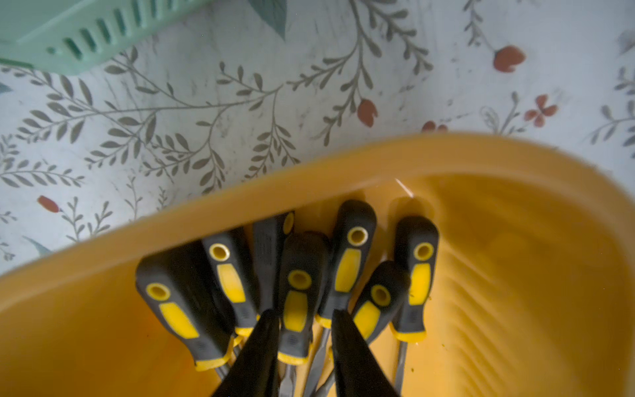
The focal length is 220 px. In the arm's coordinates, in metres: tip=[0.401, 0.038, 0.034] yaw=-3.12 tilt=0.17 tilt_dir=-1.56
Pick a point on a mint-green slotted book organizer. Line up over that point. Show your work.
Mint-green slotted book organizer: at (60, 36)
Going straight down, the gripper lands at: (309, 321)
Error right in the image ≈ -0.078 m
Error up in the image ≈ 0.101 m
Image right, in the arm's axes = (cos(yaw), sin(yaw)) = (cos(-3.12), sin(-3.12)) = (-1.000, -0.022)
Image up, in the arm's axes = (-sin(yaw), cos(yaw)) = (0.022, -1.000)
Move = error right × image right + error up × image up = -0.078 × (-1.000, -0.022) + 0.101 × (0.022, -1.000) = (0.080, -0.099) m
Target = tip + move = (0.401, 0.038) + (0.080, -0.099) = (0.481, -0.061) m
Distance to move = √(0.080² + (-0.099)²) = 0.127 m
Lined up to begin with (within 0.02 m)? 0.127 ≥ 0.02, so no
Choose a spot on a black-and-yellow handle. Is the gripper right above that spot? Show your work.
Black-and-yellow handle: at (356, 225)
Going straight down, the gripper lands at: (309, 321)
Error right in the image ≈ 0.019 m
Error up in the image ≈ 0.040 m
Image right, in the arm's axes = (cos(yaw), sin(yaw)) = (cos(-3.12), sin(-3.12)) = (-1.000, -0.022)
Image up, in the arm's axes = (-sin(yaw), cos(yaw)) = (0.022, -1.000)
Move = error right × image right + error up × image up = 0.019 × (-1.000, -0.022) + 0.040 × (0.022, -1.000) = (-0.018, -0.040) m
Target = tip + move = (0.401, 0.038) + (-0.018, -0.040) = (0.383, -0.002) m
Distance to move = √((-0.018)² + (-0.040)²) = 0.044 m
Lined up (within 0.02 m)? 0.044 ≥ 0.02, so no
